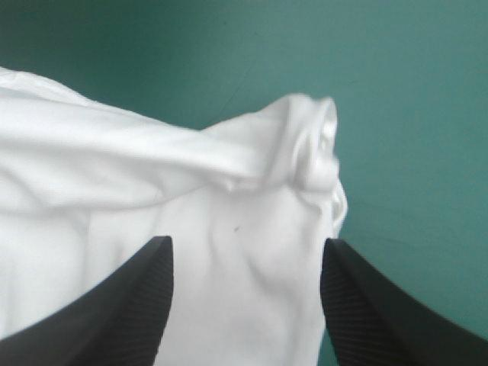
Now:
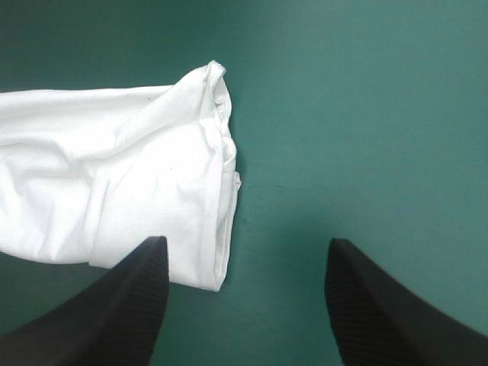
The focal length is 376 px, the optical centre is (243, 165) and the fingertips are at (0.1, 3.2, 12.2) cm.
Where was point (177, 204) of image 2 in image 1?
[252, 294]
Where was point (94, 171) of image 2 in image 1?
[87, 217]
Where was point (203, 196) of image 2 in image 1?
[302, 290]
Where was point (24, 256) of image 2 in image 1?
out of view
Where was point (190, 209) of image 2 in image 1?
[276, 307]
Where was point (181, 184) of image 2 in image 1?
[260, 263]
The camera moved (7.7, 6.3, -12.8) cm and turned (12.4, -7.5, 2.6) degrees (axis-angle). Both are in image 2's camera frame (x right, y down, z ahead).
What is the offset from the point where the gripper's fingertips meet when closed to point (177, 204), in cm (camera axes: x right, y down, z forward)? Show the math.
Match in image 1: (252, 294)
Lens distortion: small
Corrected for the turn = (252, 294) rotated by (-12.4, 7.5, -2.6) degrees = (314, 395)
Parallax in y = 395 − 204 = 191 px
Pixels from centre = 395 − 165 = 230 px
Depth = (focal length × move down − pixels from centre × move ahead) / parallax = (376 × 6.3 − 230 × (-12.8)) / 191 = (2368.8 − (-2944)) / 191 = 5312.8 / 191 = 27.8 cm
Right of the camera = (x − centre x) × depth / focal length = (177 − 243) × 27.8 / 376 = -4.9 cm
Down from the camera = (y − centre y) × depth / focal length = (204 − 165) × 27.8 / 376 = 2.9 cm
Offset = (right, down, depth) − fingertips = (-4.9, 2.9, 27.8) − (0.1, 3.2, 12.2) = (-5.0, -0.3, 15.6) cm
Would closing now pinch that exact spot? no
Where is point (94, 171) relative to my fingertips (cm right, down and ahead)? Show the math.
Match in image 1: (87, 217)
Lens distortion: small
Corrected for the turn = (87, 217) rotated by (-12.4, 7.5, -2.6) degrees = (140, 306)
Parallax in y = 306 − 171 = 135 px
Pixels from centre = 306 − 165 = 141 px
Depth = (focal length × move down − pixels from centre × move ahead) / parallax = (376 × 6.3 − 141 × (-12.8)) / 135 = (2368.8 − (-1804.8)) / 135 = 4173.6 / 135 = 30.9 cm
Right of the camera = (x − centre x) × depth / focal length = (94 − 243) × 30.9 / 376 = -12.2 cm
Down from the camera = (y − centre y) × depth / focal length = (171 − 165) × 30.9 / 376 = 0.5 cm
Offset = (right, down, depth) − fingertips = (-12.2, 0.5, 30.9) − (0.1, 3.2, 12.2) = (-12.3, -2.7, 18.7) cm
Would closing now pinch that exact spot? no
